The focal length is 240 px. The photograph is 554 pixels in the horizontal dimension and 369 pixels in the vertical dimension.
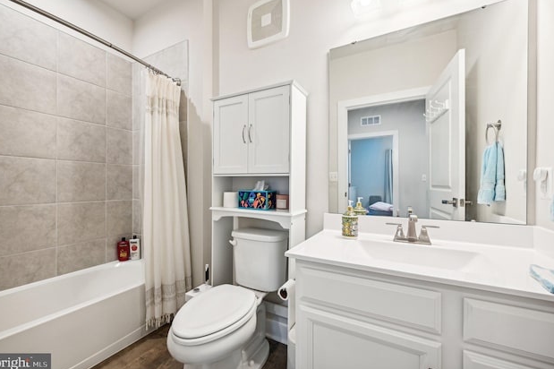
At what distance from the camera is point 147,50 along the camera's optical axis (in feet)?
7.62

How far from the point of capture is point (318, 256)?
98cm

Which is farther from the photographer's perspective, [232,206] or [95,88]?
[95,88]

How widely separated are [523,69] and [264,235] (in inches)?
62.0

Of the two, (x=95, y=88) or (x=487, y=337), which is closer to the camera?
(x=487, y=337)

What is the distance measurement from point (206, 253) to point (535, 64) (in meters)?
2.30

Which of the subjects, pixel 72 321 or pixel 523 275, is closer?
pixel 523 275

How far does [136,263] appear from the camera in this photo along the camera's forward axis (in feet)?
7.00

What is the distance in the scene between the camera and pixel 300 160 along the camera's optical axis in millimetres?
1543

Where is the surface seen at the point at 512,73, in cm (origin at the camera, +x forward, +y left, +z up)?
(110, -110, 52)

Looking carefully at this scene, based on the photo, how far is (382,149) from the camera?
4.57 feet

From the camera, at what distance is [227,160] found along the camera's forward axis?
1700mm

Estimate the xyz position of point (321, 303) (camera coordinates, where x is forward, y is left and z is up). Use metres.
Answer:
(0.98, -0.19, -0.49)

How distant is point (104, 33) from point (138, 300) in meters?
2.39

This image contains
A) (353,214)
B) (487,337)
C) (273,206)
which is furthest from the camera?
(273,206)

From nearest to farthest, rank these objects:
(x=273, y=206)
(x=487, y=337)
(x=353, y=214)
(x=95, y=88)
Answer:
(x=487, y=337), (x=353, y=214), (x=273, y=206), (x=95, y=88)

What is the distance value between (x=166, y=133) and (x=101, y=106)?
775mm

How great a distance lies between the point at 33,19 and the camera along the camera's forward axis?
170cm

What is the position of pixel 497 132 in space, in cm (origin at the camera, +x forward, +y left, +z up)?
(114, -106, 25)

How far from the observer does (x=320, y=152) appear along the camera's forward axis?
5.24 feet

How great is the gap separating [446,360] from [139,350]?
1815mm

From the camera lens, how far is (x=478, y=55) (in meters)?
1.16

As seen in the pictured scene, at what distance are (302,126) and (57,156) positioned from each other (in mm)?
1905
